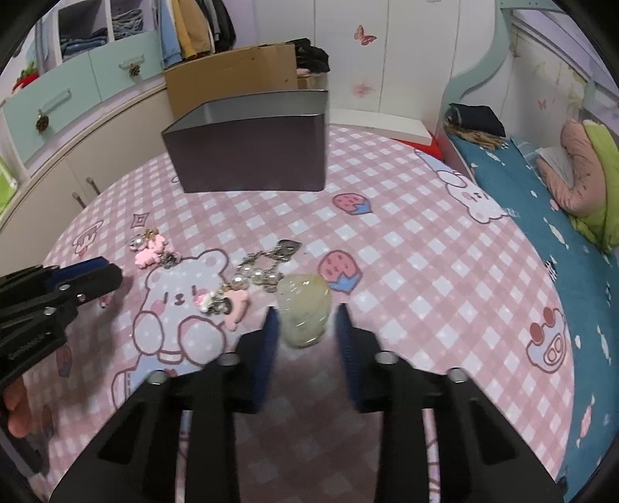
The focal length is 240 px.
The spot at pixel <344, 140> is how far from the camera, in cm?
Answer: Around 26.1 cm.
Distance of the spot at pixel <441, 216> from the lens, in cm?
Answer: I'd say 17.5 cm.
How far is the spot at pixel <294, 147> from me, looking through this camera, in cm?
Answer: Looks like 16.7 cm.
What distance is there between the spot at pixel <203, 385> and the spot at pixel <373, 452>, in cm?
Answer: About 8.4 cm.
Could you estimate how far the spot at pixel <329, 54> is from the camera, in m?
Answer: 0.992 m or so.
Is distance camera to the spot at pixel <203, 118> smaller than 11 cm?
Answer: no
